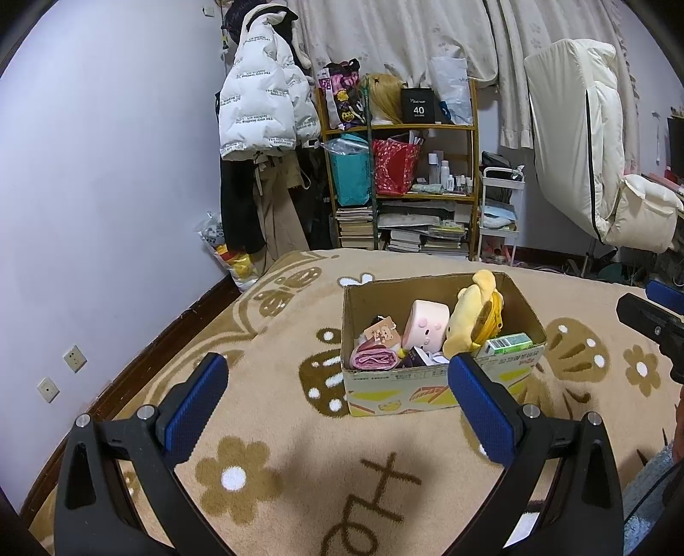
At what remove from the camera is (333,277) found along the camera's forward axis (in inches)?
23.30

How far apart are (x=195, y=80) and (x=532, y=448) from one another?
1.590 metres

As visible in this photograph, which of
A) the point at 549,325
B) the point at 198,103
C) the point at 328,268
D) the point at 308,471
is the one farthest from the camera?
the point at 198,103

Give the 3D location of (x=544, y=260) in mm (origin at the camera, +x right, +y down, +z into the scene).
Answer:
(1240, -112, 1230)

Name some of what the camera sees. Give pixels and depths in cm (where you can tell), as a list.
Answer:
- pink cube plush (426, 326): 32.8 cm
- cluttered wooden shelf (402, 170): 106.8 cm
- cream chair (599, 170)
- hanging white puffer jacket (260, 110): 78.1 cm
- cardboard box (440, 390): 26.5 cm
- yellow plush (470, 316): 26.6 cm

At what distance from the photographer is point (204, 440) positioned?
0.896 feet

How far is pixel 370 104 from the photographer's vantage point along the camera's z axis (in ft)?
3.213

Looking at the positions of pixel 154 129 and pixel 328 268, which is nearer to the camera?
pixel 328 268

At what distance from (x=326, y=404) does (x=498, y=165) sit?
1.100 metres

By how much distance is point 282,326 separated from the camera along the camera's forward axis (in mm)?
457

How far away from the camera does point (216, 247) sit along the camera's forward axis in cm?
116.9

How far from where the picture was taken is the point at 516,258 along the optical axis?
1298 millimetres

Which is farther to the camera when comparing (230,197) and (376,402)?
(230,197)

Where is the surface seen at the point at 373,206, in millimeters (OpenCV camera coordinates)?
(149, -308, 1087)

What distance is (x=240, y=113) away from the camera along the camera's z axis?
76.5 centimetres

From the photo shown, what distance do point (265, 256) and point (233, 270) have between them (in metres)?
0.180

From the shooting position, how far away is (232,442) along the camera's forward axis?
275 millimetres

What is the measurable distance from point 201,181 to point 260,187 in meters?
0.346
